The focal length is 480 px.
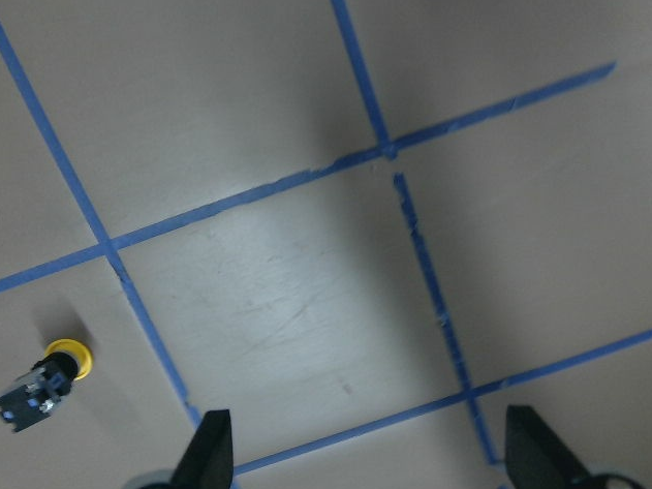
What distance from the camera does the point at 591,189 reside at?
393mm

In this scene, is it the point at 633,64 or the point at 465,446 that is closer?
the point at 633,64

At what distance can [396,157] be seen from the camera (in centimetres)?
38.1

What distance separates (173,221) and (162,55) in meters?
0.126

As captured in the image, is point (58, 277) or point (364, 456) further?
point (364, 456)

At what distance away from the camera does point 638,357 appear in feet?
1.431

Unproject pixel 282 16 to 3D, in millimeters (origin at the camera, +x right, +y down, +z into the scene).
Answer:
(-32, -167, 351)

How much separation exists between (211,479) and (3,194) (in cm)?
35.5

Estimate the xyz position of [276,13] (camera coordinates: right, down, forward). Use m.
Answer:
(-0.036, -0.168, 0.351)

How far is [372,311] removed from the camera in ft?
1.361

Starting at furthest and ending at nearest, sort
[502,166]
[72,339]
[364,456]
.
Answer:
[364,456]
[72,339]
[502,166]

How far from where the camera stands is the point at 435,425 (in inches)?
17.62

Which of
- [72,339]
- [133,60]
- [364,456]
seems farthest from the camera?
[364,456]

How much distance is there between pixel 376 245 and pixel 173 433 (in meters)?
0.255

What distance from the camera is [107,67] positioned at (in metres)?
0.356

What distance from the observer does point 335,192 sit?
38.6 centimetres

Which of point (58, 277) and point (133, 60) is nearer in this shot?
point (133, 60)

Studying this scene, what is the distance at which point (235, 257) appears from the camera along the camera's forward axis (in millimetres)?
398

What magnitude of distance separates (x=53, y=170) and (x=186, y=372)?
20.0cm

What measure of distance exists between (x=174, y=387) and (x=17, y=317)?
14.4 centimetres

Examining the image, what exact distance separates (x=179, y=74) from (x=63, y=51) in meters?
0.085

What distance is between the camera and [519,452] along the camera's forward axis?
0.443 feet

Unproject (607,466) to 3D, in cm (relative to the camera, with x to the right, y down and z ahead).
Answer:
(27.7, 21.9, 46.8)
